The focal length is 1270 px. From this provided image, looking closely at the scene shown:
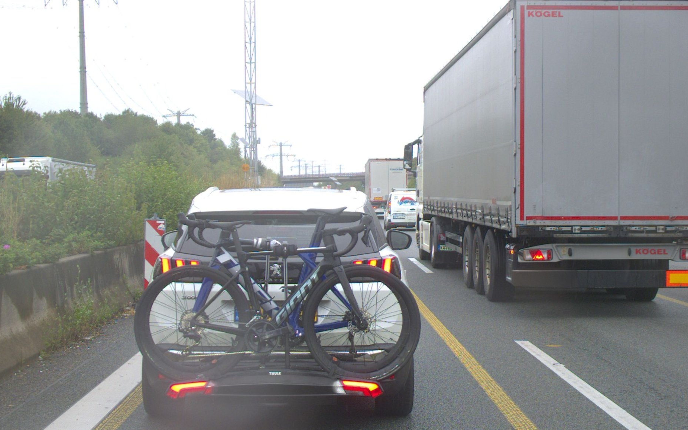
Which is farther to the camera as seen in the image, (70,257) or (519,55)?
(519,55)

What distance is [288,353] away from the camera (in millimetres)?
7457

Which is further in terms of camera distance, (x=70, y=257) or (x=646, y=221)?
(x=646, y=221)

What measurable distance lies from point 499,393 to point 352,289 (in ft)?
9.91

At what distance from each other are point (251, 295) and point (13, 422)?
2.20 m

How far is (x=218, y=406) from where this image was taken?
7219mm

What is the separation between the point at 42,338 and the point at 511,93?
6482 millimetres

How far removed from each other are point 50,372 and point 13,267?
974 millimetres

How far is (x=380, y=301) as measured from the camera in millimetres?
7926

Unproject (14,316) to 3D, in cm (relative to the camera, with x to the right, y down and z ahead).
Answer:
(-287, 88, 1110)

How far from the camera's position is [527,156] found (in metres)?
15.1

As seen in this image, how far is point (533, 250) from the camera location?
15.4 metres

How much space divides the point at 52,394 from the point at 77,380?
2.56ft

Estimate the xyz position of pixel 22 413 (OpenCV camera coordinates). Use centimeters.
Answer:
(-225, 139, 893)

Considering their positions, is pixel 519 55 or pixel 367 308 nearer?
pixel 367 308

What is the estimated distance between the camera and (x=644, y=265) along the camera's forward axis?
17.7 m

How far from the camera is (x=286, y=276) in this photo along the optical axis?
7.81 meters

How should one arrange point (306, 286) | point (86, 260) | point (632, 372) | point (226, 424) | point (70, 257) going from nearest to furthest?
point (226, 424) < point (306, 286) < point (632, 372) < point (70, 257) < point (86, 260)

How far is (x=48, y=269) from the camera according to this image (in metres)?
12.5

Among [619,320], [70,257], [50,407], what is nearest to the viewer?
[50,407]

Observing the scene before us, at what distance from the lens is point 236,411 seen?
714 cm

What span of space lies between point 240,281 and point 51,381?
11.8ft

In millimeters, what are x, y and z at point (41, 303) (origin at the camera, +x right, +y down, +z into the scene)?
(-2882, 834, 12111)
